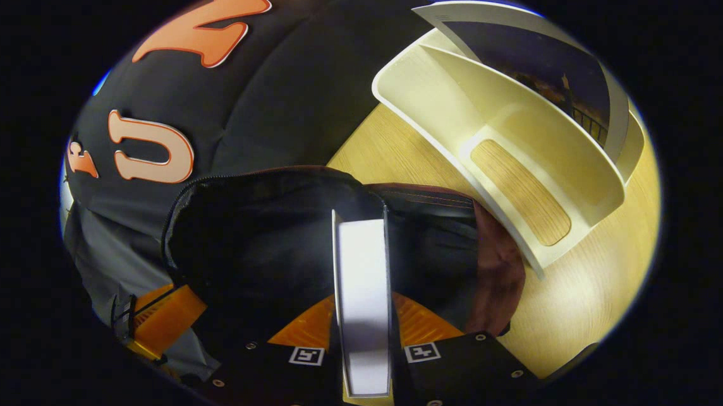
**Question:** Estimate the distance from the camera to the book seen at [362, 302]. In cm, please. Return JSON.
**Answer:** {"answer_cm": 11.3}

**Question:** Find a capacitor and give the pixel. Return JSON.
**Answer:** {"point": null}

